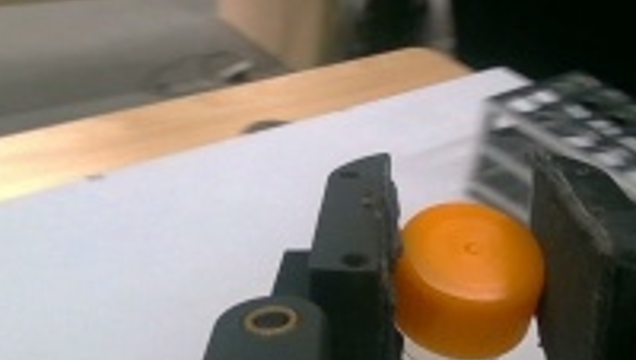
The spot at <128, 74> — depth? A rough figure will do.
Around 207 centimeters.

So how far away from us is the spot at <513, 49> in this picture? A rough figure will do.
I'd estimate 144 centimeters.

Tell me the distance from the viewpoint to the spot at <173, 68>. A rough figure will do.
The depth is 214 centimeters.

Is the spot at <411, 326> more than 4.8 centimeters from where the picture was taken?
Yes.

